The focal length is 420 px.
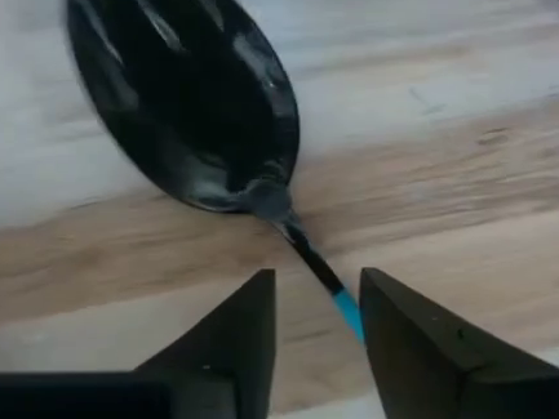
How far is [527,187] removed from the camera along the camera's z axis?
0.12 meters

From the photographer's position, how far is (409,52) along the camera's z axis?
0.375 feet

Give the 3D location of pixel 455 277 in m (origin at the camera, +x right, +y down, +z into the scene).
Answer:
(0.053, 0.021, 0.124)

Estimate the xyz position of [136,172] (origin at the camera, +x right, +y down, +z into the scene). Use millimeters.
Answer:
(-38, -10, 110)

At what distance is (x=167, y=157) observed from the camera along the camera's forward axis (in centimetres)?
10.1

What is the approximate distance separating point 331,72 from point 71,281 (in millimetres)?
89

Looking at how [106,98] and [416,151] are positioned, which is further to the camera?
[416,151]

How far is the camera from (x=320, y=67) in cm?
11.2

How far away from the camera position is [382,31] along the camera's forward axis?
4.44 inches

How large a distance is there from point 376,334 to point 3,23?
11.5 centimetres

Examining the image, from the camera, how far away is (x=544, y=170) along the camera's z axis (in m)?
0.12

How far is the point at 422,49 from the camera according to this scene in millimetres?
115

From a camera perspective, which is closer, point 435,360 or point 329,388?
point 435,360

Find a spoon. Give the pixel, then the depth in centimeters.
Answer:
(193,94), 9.9 centimeters

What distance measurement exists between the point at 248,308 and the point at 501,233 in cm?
8.7

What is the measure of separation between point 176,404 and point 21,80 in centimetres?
10.1

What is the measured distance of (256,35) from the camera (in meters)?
0.10

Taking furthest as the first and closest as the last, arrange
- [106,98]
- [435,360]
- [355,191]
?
[355,191] → [106,98] → [435,360]
